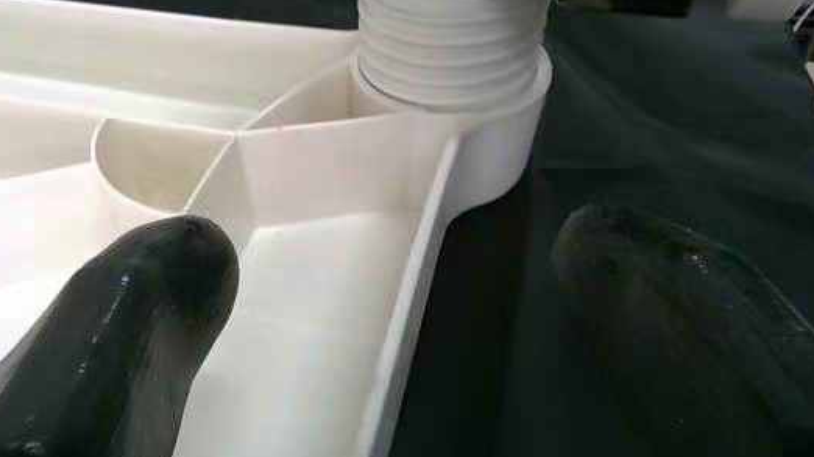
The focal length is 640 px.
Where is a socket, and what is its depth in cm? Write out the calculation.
Position in the image: (454, 55)
Edge pixels: (359, 38), (541, 38)
Size in the image = 541 - 359 = 182 px
Actual size ≈ 4.9 cm
Distance from the camera = focal length * actual size / size in the image = 640 * 4.9 / 182 = 17.2 cm
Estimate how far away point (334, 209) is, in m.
0.184
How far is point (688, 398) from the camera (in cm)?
7.0
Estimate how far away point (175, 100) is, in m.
0.224
